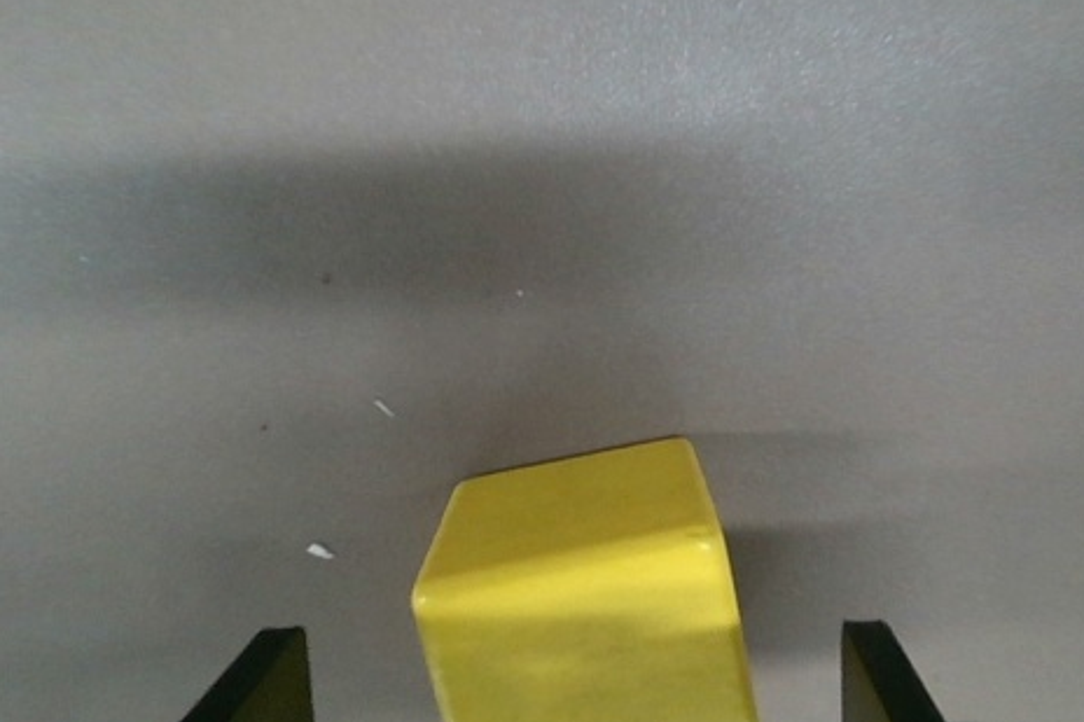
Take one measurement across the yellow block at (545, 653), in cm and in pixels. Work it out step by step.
Real size ~ 5.1 cm
Edges: (431, 677), (739, 613)
Size in pixels = sqrt((739 - 431)**2 + (677 - 613)**2) = 315 px
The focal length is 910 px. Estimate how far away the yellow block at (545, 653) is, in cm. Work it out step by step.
Depth = focal length * real size / size in pixels = 910 * 5.1 / 315 = 14.7 cm
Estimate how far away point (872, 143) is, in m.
0.174
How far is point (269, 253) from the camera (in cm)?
17.2
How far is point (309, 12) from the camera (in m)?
0.164
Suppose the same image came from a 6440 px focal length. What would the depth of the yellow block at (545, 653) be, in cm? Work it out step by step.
Depth = focal length * real size / size in pixels = 6440 * 5.1 / 315 = 104.3 cm
